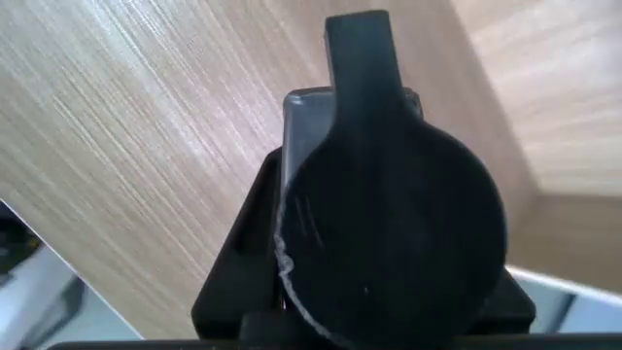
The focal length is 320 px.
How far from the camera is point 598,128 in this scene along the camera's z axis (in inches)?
12.22

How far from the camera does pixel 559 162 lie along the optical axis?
1.173ft

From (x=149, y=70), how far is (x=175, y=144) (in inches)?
2.33

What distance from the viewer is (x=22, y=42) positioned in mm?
211

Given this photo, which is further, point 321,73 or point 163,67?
point 321,73

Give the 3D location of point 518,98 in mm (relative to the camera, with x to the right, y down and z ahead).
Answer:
(233, -82, 355)

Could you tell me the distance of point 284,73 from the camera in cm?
29.1

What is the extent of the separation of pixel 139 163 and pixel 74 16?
11.2 cm

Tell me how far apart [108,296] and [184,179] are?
0.098 metres

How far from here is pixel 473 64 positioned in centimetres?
37.4

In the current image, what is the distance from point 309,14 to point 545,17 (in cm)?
22.1

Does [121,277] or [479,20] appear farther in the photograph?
[479,20]

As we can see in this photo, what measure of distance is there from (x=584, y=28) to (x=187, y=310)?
1.350 ft

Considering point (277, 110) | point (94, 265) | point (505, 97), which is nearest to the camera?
point (94, 265)

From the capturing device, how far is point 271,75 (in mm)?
285

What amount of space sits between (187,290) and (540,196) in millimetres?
417

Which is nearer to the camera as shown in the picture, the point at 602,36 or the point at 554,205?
the point at 602,36

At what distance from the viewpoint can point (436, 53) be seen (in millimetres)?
375

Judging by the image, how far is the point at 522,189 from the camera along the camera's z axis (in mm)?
411

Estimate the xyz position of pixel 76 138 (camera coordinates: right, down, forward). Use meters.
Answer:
(-0.164, -0.024, 0.221)

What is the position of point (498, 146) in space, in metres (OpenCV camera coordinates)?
(0.241, -0.033, 0.407)

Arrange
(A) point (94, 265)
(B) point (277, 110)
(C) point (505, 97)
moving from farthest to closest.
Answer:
1. (C) point (505, 97)
2. (B) point (277, 110)
3. (A) point (94, 265)

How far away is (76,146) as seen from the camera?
0.221 metres
